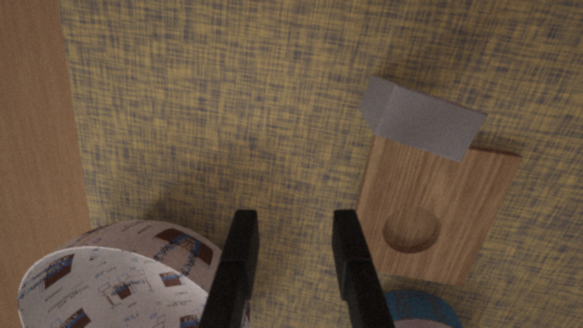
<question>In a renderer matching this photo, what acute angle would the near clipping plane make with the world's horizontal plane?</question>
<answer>about 22 deg</answer>
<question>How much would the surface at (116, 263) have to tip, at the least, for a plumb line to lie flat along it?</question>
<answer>about 50 deg</answer>
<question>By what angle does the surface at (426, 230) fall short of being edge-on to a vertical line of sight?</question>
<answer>about 89 deg</answer>
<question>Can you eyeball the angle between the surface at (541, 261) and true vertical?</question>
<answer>about 90 deg</answer>
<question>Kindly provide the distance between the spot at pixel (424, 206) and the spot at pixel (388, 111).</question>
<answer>about 10 centimetres</answer>
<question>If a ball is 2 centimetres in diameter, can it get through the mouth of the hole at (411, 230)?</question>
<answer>yes</answer>
